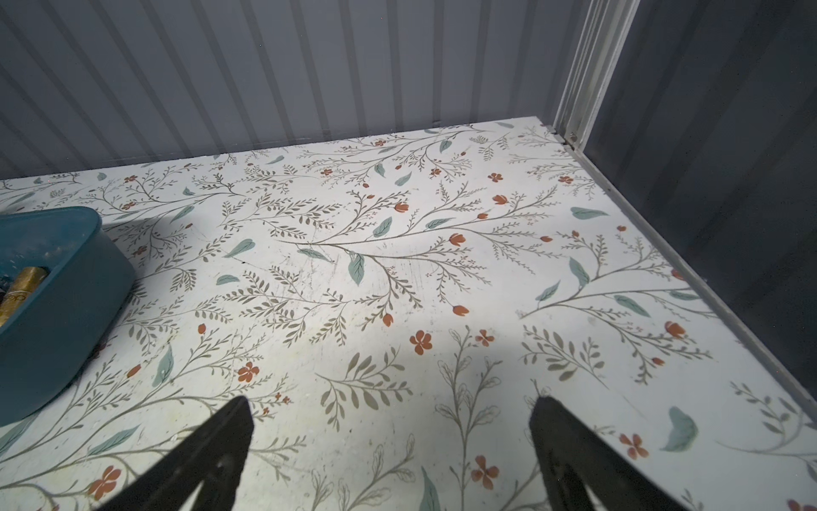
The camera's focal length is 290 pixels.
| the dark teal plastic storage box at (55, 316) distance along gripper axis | 9 centimeters |
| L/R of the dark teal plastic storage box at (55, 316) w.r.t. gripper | left |
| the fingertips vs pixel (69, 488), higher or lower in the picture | higher |
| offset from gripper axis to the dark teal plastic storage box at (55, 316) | left by 24 centimeters, down by 4 centimeters |
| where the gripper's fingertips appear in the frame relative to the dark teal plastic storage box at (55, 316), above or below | below |
